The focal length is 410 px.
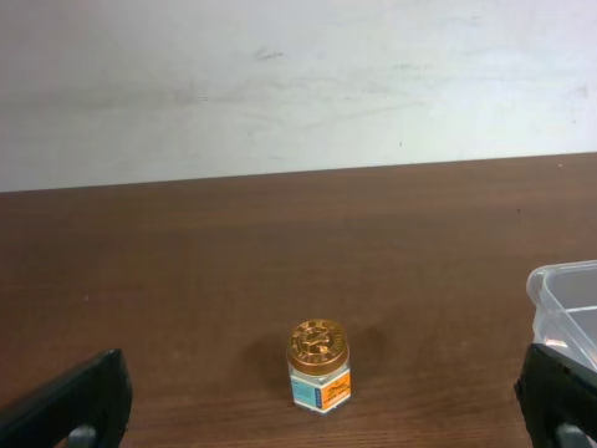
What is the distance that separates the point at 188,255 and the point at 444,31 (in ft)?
1.457

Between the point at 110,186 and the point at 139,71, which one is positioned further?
the point at 110,186

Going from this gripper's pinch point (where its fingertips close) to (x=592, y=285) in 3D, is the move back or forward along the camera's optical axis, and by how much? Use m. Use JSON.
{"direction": "forward", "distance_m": 0.130}

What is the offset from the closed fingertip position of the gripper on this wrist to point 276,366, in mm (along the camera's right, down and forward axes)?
(-22, 74, 214)

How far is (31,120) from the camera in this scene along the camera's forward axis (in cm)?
60.7

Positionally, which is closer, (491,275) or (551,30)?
(491,275)

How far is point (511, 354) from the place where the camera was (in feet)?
0.959

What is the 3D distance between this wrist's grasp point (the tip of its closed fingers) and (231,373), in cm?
23.2

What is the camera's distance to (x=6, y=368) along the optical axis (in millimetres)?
337

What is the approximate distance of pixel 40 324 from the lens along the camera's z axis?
0.379 metres

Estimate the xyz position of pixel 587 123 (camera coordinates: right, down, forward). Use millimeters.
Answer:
(446, -155, 586)

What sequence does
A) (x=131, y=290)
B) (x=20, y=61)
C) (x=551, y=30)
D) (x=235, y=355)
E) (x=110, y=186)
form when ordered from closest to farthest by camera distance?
(x=235, y=355) → (x=131, y=290) → (x=551, y=30) → (x=20, y=61) → (x=110, y=186)

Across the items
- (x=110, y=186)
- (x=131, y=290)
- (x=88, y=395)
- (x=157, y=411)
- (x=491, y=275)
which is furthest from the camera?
(x=110, y=186)

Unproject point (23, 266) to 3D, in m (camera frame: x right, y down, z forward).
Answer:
(-0.303, 0.047, 0.466)

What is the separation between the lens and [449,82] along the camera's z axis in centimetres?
56.6

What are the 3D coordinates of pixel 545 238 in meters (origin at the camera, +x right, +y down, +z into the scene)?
(0.267, 0.015, 0.416)

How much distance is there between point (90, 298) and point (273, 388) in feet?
0.728

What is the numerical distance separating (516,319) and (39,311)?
431 mm

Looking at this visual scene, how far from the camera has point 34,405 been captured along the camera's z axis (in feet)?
0.230

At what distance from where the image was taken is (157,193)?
610mm

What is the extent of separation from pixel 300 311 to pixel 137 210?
0.317 m

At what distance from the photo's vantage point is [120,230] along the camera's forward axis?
0.520 metres

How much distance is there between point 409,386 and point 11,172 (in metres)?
0.661

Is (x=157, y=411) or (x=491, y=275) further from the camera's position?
(x=491, y=275)

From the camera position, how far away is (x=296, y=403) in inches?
10.91

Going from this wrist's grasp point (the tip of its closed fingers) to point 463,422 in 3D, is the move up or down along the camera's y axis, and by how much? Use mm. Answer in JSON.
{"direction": "down", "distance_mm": 94}

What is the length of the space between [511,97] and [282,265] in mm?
430
